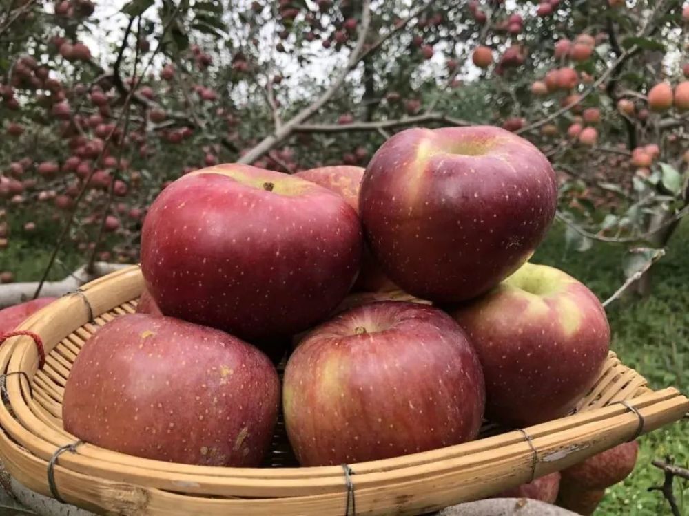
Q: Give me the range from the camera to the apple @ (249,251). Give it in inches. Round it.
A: 16in, roughly.
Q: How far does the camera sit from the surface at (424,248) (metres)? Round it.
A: It's roughly 0.41m from the lens.
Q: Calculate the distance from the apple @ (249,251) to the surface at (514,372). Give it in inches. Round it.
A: The distance is about 5in.
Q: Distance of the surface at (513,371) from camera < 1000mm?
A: yes
